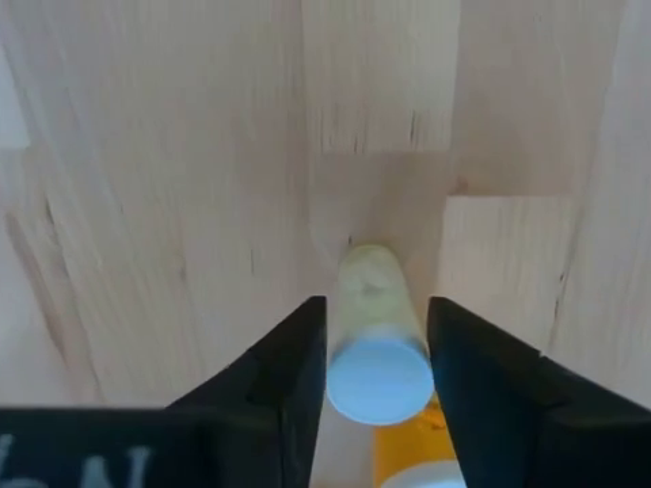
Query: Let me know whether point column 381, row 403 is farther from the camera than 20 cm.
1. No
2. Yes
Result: 1.
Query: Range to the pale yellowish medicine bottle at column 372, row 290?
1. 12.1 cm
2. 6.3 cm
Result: 1.
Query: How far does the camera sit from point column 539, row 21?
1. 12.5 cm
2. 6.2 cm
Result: 1.
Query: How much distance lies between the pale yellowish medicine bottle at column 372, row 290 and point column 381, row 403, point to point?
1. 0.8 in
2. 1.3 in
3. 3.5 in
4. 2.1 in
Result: 2.
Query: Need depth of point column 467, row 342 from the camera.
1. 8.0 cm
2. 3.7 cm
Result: 1.
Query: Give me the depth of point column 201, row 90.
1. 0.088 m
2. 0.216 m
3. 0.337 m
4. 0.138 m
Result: 4.
